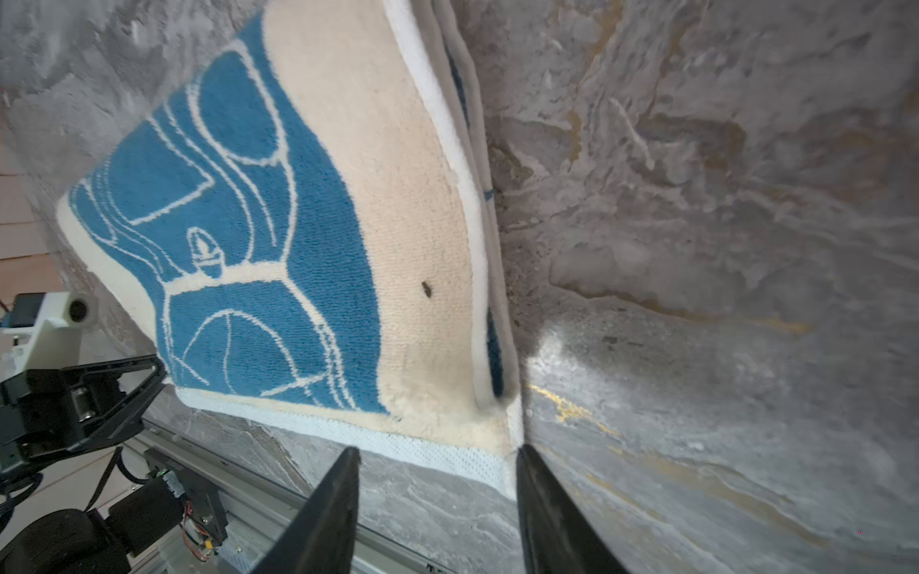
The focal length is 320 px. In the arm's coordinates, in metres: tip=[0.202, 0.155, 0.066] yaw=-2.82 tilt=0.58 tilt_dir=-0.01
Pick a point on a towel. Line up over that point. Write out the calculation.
Towel: at (282, 224)
Where the gripper would land: (474, 410)
Offset right in the picture ≈ -0.086 m
Offset up in the picture ≈ 0.058 m
Picture right, in the arm's axes = (cos(yaw), sin(yaw)) = (cos(-2.82), sin(-2.82)) = (-0.949, -0.316)
Picture up, in the arm's axes = (-sin(yaw), cos(yaw)) = (0.316, -0.949)
Move = offset right × picture right + offset up × picture up = -0.086 × (-0.949, -0.316) + 0.058 × (0.316, -0.949) = (0.100, -0.028) m
Target = tip + move = (0.202, 0.155) + (0.100, -0.028) = (0.302, 0.127) m
Distance to move = √(0.100² + (-0.028)²) = 0.104 m
Already lined up (within 0.02 m)? 0.104 ≥ 0.02, so no
